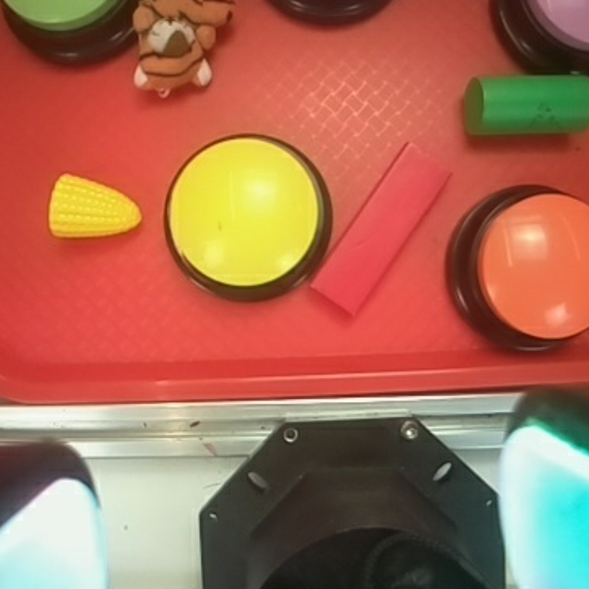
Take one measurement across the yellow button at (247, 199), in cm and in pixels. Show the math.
True size ≈ 8.1 cm
Opposite edges: (247, 135), (247, 300)
Size in the image = 300 − 135 = 165 px
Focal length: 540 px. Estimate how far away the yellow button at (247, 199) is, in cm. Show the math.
Depth = focal length × true size ÷ size in the image = 540 × 8.1 ÷ 165 = 26.5 cm
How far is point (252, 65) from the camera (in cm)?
29.2
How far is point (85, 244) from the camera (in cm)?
28.8
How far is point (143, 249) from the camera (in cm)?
28.8
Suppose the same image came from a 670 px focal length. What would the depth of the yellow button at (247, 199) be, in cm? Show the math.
Depth = focal length × true size ÷ size in the image = 670 × 8.1 ÷ 165 = 32.9 cm
